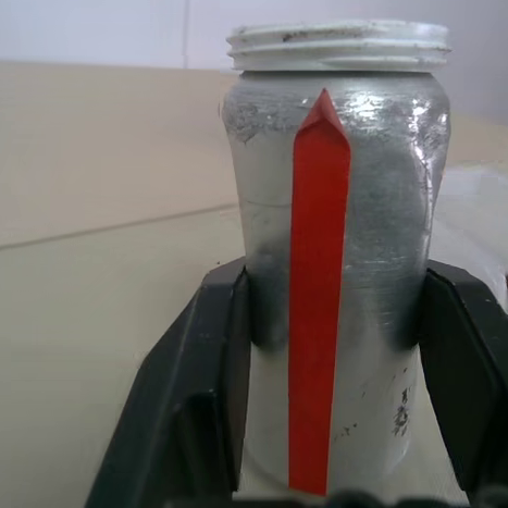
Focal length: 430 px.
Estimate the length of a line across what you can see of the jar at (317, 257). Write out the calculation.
Real span ≈ 3.5 cm
Edge pixels: (246, 259), (426, 256)
Span in pixels = √((426 − 246)² + (259 − 256)²) = 180 px
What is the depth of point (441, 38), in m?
0.07
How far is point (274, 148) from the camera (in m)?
0.07
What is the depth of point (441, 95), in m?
0.08
